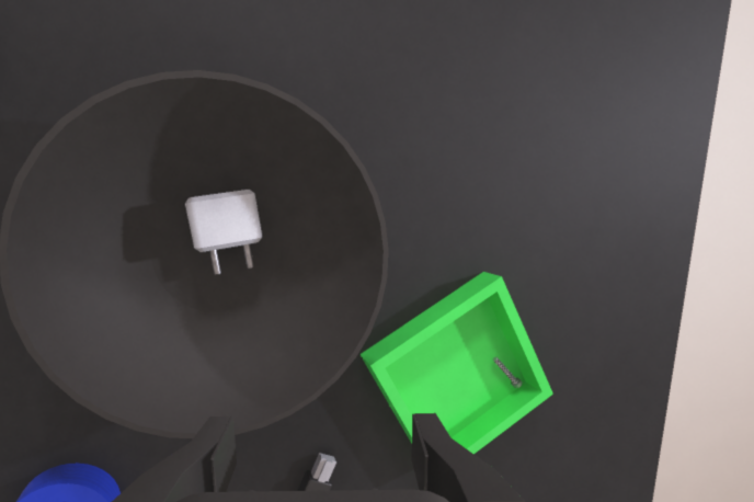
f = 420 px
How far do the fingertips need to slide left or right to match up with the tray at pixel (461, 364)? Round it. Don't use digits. right: ten centimetres
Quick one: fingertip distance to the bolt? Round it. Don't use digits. twenty centimetres
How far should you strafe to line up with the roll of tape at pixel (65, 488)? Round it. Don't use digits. left: fifteen centimetres
